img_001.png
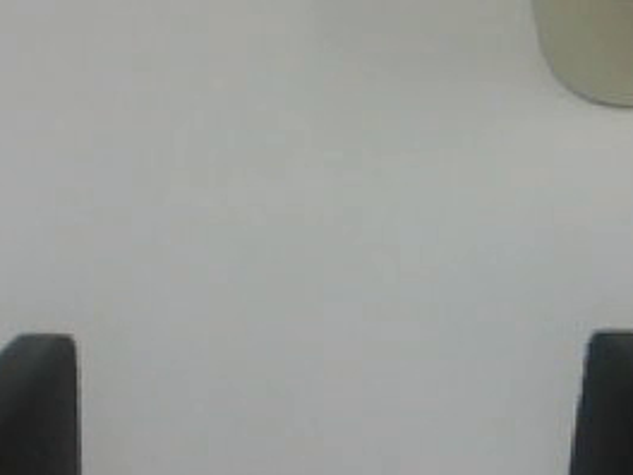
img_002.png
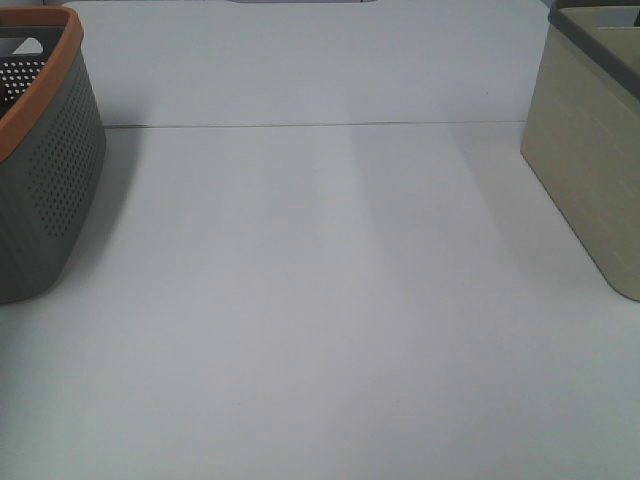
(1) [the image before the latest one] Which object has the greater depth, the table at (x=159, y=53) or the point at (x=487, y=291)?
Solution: table at (x=159, y=53)
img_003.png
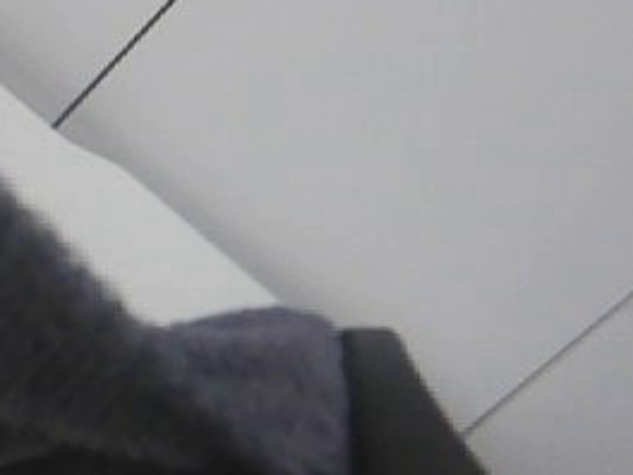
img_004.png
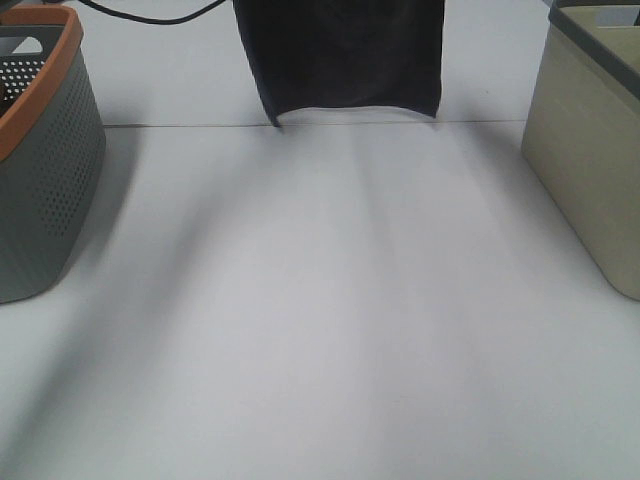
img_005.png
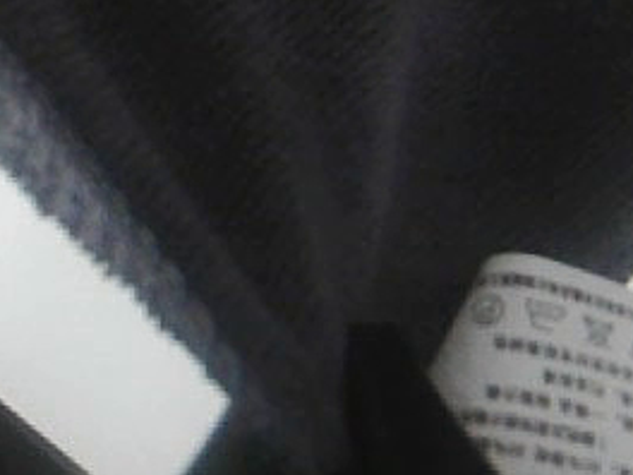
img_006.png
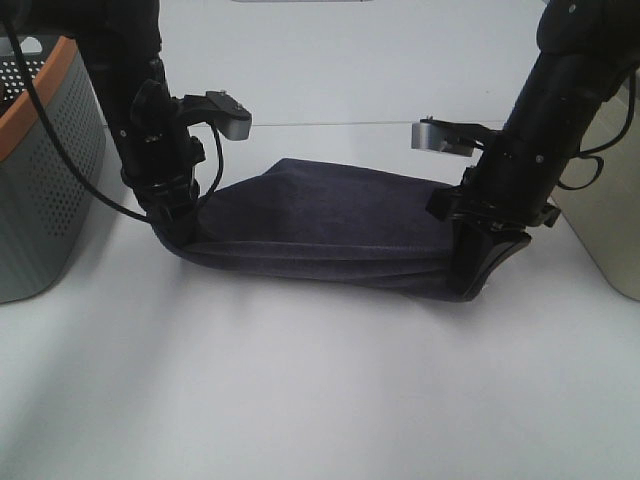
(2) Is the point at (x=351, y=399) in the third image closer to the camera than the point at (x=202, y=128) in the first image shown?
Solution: Yes
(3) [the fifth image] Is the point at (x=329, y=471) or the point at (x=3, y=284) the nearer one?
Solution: point at (x=329, y=471)
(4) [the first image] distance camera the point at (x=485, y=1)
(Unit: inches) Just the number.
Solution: 16.7
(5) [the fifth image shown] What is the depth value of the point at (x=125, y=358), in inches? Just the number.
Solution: 9.4
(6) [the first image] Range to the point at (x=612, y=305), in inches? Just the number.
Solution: 13.9
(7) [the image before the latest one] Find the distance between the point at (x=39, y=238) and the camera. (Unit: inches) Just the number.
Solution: 9.1
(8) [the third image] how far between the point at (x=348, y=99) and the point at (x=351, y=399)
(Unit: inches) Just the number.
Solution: 21.6
